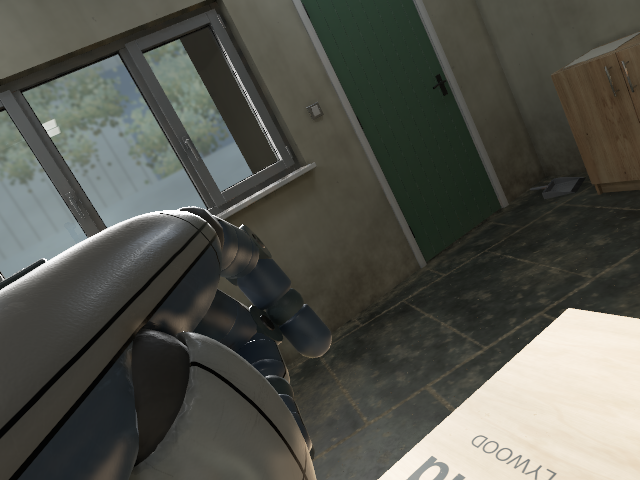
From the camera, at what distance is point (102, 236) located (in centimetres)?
10.0

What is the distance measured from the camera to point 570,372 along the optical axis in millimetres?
744

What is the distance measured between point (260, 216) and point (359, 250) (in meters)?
0.69

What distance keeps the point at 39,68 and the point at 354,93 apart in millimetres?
1758

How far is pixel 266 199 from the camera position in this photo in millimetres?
2946

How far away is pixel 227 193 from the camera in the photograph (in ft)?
9.56

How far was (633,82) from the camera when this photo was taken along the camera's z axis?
256.0 centimetres

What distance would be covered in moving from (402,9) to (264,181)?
4.917 ft

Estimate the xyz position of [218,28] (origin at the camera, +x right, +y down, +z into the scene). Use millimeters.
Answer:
(-583, -1215, 2882)

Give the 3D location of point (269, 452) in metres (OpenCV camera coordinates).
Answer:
(-0.008, 0.035, 0.083)

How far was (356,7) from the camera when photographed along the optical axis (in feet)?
10.44

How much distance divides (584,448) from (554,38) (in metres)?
3.28

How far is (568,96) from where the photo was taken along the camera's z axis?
2.90 m

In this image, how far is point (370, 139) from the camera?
10.612 ft

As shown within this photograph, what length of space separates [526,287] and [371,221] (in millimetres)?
1079

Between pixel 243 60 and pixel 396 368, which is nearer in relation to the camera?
pixel 396 368

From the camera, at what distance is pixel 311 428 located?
2276mm

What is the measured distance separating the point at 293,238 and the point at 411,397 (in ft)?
4.09

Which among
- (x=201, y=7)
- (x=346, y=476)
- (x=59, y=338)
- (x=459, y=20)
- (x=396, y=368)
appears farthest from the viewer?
(x=459, y=20)

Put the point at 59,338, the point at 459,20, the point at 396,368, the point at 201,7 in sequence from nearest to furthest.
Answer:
the point at 59,338 → the point at 396,368 → the point at 201,7 → the point at 459,20

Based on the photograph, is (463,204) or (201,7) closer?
(201,7)

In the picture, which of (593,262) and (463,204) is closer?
(593,262)

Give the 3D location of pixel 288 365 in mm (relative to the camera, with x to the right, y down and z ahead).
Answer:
(-189, 751, 3003)
